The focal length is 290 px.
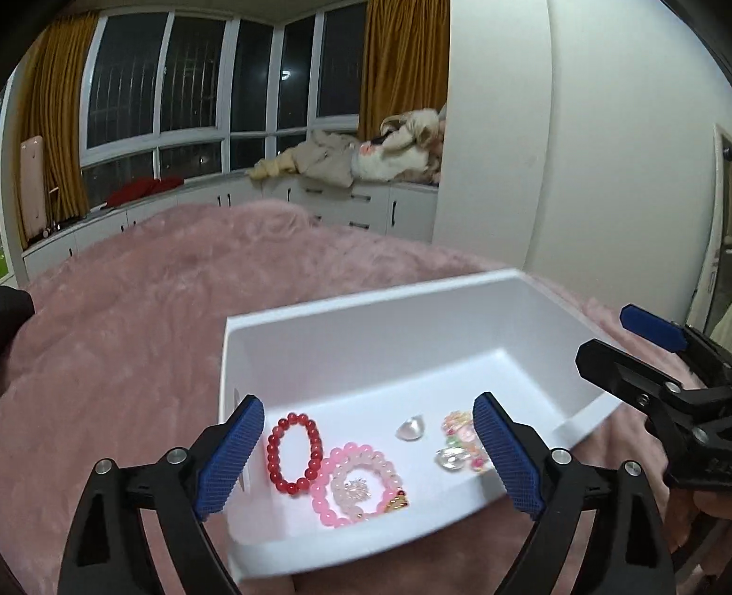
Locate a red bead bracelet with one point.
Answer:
[295,454]

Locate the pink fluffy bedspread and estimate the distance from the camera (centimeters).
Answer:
[128, 323], 29.7 centimeters

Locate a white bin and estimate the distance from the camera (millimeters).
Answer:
(363, 319), 233 millimeters

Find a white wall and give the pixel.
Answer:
(622, 159)

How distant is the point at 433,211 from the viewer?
1385 mm

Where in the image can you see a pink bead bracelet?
(358, 484)

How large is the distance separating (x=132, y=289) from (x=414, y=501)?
1.658 feet

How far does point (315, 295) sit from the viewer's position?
407 mm

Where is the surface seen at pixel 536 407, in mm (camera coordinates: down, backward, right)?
(109, -244, 176)

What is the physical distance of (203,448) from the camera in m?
0.069

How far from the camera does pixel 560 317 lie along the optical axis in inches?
9.08

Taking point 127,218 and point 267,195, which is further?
point 267,195

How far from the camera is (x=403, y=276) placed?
0.462 metres

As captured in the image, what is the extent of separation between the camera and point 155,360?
25.9cm

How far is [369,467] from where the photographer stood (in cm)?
19.4

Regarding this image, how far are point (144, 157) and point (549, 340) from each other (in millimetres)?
2525

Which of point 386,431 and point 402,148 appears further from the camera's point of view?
point 402,148

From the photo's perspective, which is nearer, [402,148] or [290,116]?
[402,148]

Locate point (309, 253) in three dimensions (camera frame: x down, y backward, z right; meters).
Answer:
(-0.082, -0.530, -0.106)

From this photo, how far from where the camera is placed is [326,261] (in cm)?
50.6

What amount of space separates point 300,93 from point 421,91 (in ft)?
4.008

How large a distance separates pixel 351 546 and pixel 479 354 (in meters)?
0.270
